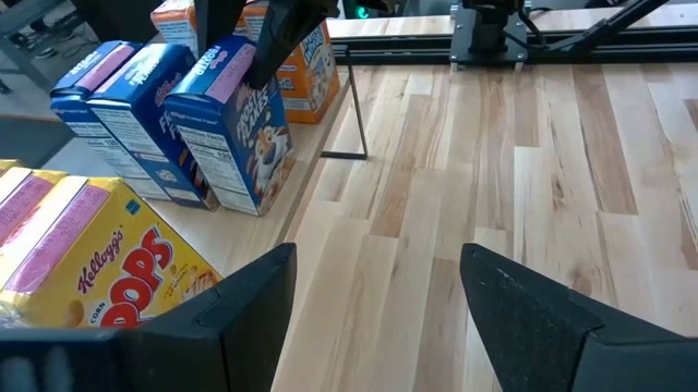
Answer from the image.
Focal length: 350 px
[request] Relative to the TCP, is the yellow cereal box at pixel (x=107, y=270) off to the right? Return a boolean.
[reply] false
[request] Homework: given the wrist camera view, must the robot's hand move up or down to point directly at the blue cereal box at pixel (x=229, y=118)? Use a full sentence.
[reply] In the camera picture, the jaws need to travel toward the blue cereal box at pixel (x=229, y=118) by going up.
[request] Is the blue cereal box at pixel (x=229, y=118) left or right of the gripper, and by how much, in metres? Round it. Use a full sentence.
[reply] In the left-right direction, the blue cereal box at pixel (x=229, y=118) is displaced from the claw by 0.09m to the left.
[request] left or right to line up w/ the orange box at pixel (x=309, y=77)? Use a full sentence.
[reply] The side of the gripper that the orange box at pixel (x=309, y=77) is on is the left.
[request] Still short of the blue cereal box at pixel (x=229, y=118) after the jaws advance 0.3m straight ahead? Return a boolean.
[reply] false
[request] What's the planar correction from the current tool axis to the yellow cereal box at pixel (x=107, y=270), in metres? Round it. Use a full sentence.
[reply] To center the yellow cereal box at pixel (x=107, y=270) on the tool axis, the gripper moves 0.13m to the left and 0.04m down.
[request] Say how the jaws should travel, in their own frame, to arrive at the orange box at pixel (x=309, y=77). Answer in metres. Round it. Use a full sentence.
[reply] Measured from the fingertips in the gripper frame, the orange box at pixel (x=309, y=77) lies 0.05m to the left, 0.05m up and 0.26m forward.
